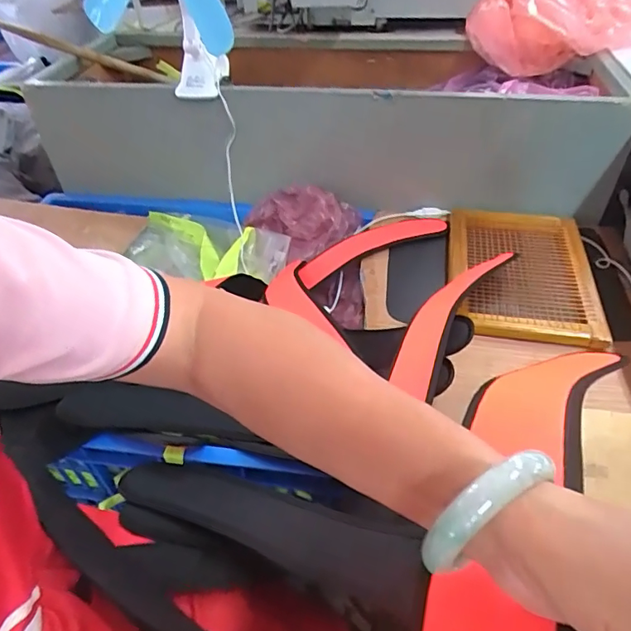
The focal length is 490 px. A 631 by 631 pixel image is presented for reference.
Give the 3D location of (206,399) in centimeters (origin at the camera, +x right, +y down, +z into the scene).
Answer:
(-7.1, 5.5, 31.8)

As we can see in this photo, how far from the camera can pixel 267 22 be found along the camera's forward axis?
1230mm

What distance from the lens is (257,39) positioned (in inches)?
49.18

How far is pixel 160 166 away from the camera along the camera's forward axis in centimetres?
106.0

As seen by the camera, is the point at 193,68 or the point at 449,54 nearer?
the point at 193,68

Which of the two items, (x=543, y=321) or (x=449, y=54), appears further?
(x=449, y=54)

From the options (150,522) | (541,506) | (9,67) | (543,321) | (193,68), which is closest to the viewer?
(541,506)

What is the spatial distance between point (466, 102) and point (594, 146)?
248 mm

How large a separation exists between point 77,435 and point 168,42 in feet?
3.37

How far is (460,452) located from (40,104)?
45.98 inches

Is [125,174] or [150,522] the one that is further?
[125,174]

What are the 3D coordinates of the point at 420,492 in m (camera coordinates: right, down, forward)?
(0.050, 0.084, 0.232)

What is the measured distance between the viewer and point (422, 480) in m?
0.23

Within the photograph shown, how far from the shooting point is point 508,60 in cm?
104.7

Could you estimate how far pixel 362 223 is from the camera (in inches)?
39.13

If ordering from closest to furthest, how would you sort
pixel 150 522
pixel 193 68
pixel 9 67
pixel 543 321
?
pixel 150 522 < pixel 543 321 < pixel 193 68 < pixel 9 67

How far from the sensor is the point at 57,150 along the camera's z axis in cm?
107.3

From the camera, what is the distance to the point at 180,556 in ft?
1.75

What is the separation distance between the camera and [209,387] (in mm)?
306

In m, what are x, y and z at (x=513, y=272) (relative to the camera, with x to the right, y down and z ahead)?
(0.335, -0.073, 0.822)

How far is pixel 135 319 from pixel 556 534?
23.1 centimetres

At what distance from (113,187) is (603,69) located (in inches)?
41.77

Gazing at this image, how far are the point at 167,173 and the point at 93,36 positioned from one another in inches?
37.84
